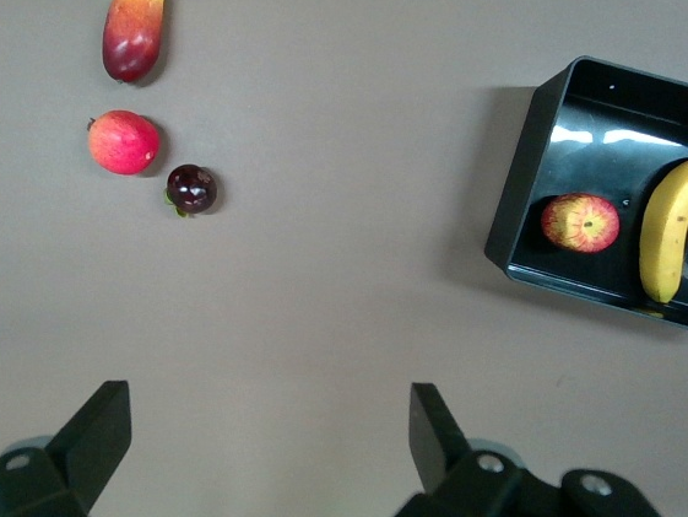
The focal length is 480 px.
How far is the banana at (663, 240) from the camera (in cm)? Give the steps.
Actual span ≈ 15.2 cm
Edges: (663, 177), (663, 303)
Apparent span = 303 − 177 = 126 px
Depth = focal length × actual span ÷ apparent span = 480 × 15.2 ÷ 126 = 57.9 cm
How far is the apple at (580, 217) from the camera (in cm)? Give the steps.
Actual span ≈ 6.7 cm
Edges: (580, 193), (580, 252)
Apparent span = 252 − 193 = 59 px
Depth = focal length × actual span ÷ apparent span = 480 × 6.7 ÷ 59 = 54.5 cm
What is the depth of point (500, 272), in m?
0.608
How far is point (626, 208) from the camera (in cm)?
59.0
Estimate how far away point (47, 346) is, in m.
0.650
